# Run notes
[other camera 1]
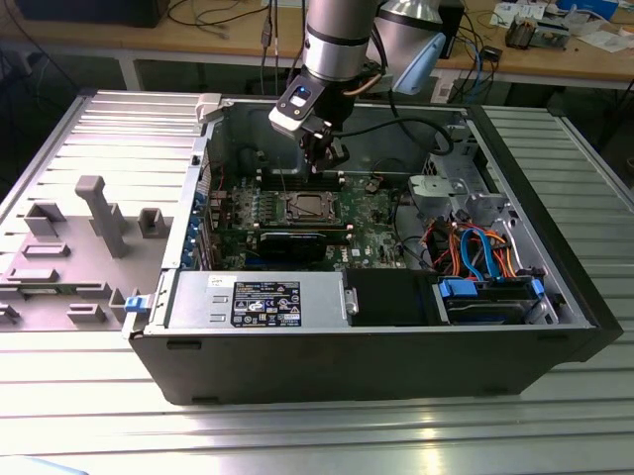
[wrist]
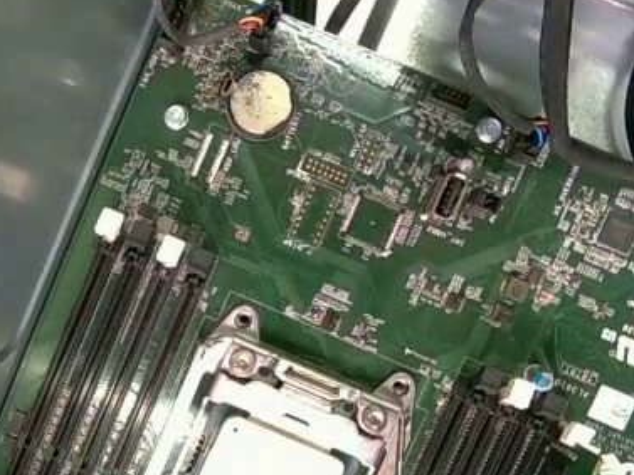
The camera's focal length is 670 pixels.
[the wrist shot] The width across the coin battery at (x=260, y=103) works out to 20 millimeters.
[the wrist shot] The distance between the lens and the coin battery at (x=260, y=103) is 210 millimeters.
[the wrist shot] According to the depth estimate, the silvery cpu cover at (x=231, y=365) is 215 millimeters from the camera.
